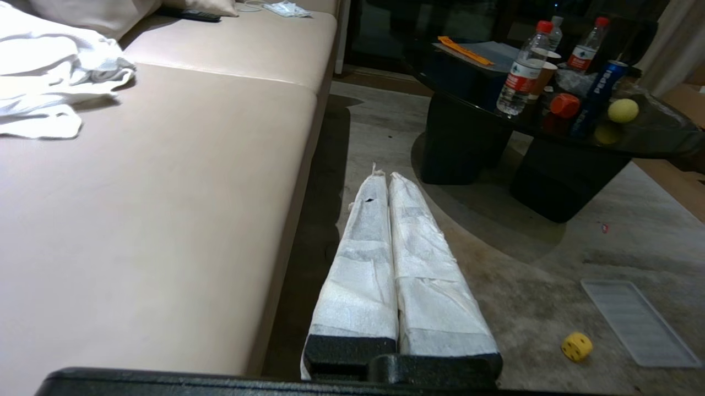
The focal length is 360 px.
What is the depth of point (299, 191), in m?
0.627
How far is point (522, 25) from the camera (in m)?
2.155
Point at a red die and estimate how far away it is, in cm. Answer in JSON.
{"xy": [565, 104], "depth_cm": 92.3}
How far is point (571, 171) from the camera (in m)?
1.208
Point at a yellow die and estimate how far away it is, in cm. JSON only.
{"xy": [576, 347], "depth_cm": 85.8}
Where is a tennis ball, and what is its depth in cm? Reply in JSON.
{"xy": [623, 110], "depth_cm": 95.4}
